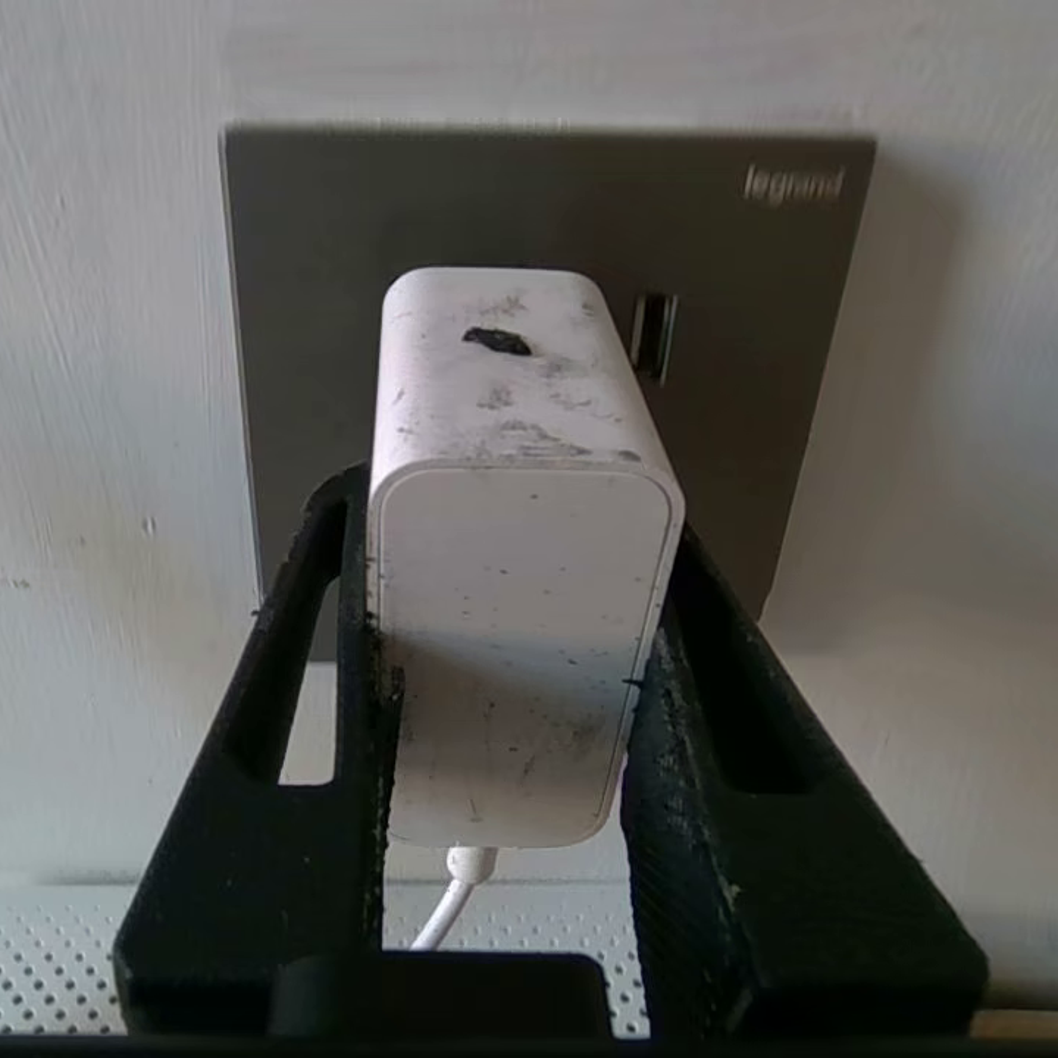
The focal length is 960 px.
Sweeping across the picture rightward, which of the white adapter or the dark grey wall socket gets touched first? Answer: the white adapter
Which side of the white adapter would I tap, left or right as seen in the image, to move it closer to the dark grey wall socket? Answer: left
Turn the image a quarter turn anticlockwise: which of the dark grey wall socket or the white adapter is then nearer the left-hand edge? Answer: the dark grey wall socket
